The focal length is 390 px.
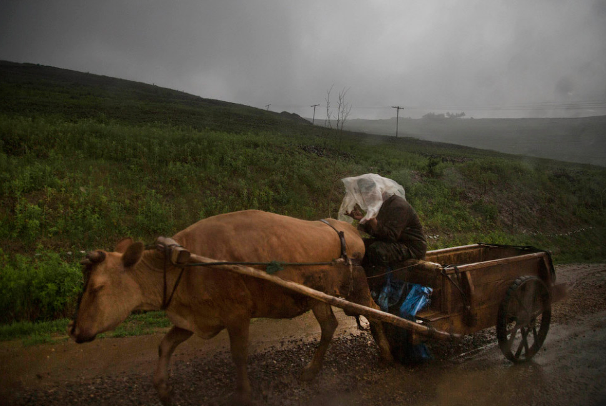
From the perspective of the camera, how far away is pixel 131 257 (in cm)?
348

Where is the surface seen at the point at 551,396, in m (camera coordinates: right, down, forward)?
(2.81, 2.19, 4.46)

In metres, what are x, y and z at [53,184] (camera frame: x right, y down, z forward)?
(-6.84, -0.51, 10.69)

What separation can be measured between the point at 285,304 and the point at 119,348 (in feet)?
8.75

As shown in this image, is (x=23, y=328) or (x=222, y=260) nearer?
(x=222, y=260)

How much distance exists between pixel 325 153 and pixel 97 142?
11.6 meters

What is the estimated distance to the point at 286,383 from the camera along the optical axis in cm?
441

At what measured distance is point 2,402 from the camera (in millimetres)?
3848

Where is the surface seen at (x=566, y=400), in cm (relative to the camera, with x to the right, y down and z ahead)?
(293, 220, 438)

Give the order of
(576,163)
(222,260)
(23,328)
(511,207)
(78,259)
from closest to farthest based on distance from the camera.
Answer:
1. (222,260)
2. (23,328)
3. (78,259)
4. (511,207)
5. (576,163)

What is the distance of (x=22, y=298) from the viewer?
624 cm

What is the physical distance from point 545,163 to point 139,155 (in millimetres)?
37269

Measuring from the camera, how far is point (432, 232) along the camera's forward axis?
14643mm

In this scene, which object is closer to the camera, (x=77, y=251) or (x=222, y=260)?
(x=222, y=260)

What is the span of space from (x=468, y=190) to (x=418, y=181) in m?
2.90

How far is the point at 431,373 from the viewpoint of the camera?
15.9ft

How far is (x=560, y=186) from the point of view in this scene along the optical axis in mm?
25124

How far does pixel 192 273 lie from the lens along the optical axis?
3.74 metres

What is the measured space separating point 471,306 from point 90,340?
4.21 m

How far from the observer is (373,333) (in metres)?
5.06

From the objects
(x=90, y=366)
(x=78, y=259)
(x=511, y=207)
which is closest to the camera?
(x=90, y=366)

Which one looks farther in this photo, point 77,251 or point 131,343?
point 77,251

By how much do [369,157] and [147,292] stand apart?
2167cm
